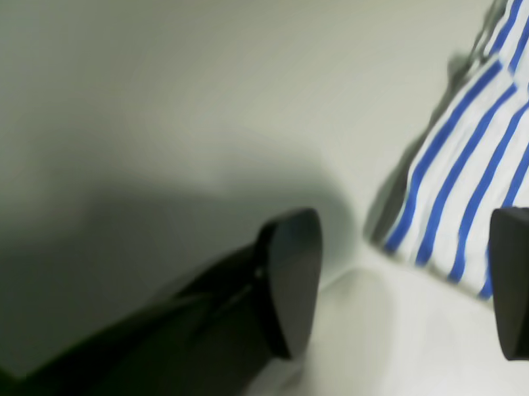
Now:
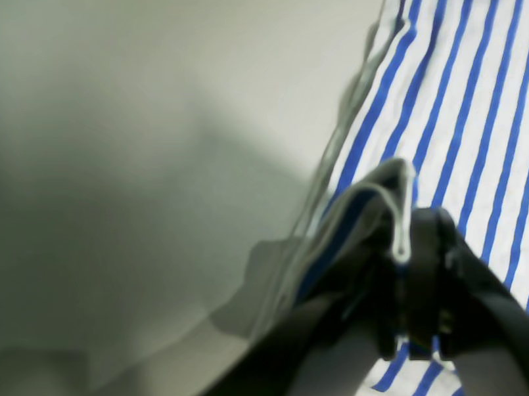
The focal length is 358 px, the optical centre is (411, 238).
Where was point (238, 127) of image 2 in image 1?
out of view
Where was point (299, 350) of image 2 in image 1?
on the gripper
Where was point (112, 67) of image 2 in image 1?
out of view
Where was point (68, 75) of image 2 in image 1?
out of view
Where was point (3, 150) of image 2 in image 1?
out of view
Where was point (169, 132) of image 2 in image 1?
out of view
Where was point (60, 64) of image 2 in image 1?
out of view
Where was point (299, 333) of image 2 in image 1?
on the gripper
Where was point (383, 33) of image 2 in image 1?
out of view
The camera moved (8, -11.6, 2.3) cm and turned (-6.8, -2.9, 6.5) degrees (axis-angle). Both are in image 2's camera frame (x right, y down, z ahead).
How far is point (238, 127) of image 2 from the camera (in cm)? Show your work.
Match in image 1: out of view, so can't triangulate
Estimated depth ≈ 15.8 cm
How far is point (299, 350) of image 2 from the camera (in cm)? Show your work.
Match in image 1: it moves with the camera, so can't triangulate
Estimated depth ≈ 6.3 cm
